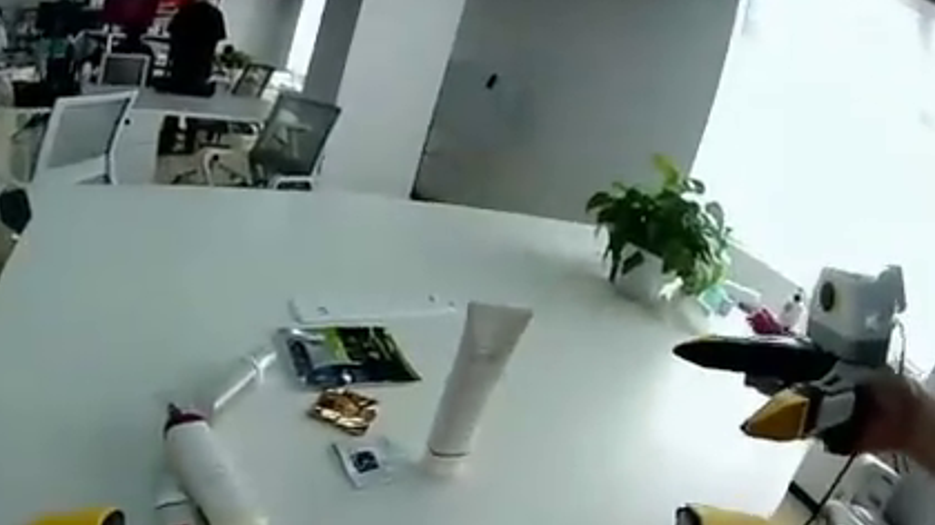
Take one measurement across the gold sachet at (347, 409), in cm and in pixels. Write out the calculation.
Actual size ≈ 6.5 cm
Edges: (320, 395), (373, 423)
Apparent size = √((373 − 320)² + (423 − 395)²) = 60 px
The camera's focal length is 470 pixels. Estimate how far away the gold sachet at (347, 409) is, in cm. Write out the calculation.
Distance from the camera = focal length × actual size / apparent size = 470 × 6.5 / 60 = 50.9 cm
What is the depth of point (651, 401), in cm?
66.2
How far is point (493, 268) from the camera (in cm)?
100.9
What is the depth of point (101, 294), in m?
0.546
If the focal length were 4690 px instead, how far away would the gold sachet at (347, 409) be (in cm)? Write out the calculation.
Distance from the camera = focal length × actual size / apparent size = 4690 × 6.5 / 60 = 508.1 cm
